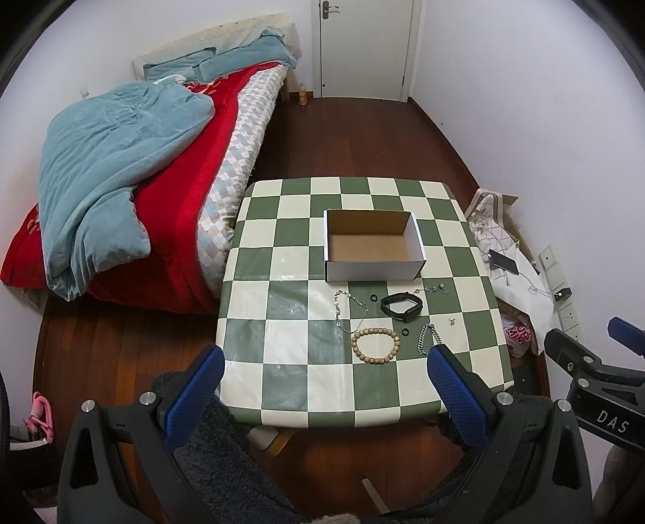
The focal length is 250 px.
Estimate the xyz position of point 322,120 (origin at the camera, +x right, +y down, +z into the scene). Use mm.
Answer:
(-19, -1215, 1696)

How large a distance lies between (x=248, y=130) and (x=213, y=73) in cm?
115.8

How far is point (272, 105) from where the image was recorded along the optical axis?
3.416 ft

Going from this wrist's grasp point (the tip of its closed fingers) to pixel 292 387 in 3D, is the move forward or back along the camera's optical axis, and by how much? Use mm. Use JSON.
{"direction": "forward", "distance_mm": 244}

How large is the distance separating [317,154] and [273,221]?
108.2 cm

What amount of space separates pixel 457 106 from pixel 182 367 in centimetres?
212.5

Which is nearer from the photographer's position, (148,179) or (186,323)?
(148,179)

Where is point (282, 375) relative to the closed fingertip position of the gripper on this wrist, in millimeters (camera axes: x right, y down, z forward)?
(-70, 135, 254)

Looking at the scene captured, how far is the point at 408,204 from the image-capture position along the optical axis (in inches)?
22.91

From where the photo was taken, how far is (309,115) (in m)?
1.746

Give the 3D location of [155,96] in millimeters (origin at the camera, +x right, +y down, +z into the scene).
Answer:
(-704, -734, 643)

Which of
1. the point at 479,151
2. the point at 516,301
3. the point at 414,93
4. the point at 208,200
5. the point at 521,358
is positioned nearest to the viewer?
the point at 208,200

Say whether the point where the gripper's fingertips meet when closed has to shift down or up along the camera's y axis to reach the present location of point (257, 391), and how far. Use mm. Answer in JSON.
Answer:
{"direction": "down", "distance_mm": 162}

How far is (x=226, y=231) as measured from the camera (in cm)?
55.4

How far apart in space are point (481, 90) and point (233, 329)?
1.648 m

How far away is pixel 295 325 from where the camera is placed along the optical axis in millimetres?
430

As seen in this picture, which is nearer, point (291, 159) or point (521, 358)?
point (521, 358)

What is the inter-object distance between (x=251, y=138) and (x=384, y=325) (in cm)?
77.0

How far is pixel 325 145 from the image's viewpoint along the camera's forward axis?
1.487 meters

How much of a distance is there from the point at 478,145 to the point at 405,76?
4.210 ft

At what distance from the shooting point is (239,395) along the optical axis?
1.193 feet

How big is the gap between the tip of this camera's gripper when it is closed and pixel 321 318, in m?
0.310

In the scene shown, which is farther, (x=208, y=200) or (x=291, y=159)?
(x=291, y=159)

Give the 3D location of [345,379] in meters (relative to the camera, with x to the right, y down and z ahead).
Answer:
(0.035, 0.175, 0.382)

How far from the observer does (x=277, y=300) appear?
45.5 cm

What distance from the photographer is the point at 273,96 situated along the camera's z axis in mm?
1087

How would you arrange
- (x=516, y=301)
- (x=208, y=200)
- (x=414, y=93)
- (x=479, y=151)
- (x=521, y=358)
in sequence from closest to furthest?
(x=208, y=200) < (x=516, y=301) < (x=521, y=358) < (x=479, y=151) < (x=414, y=93)
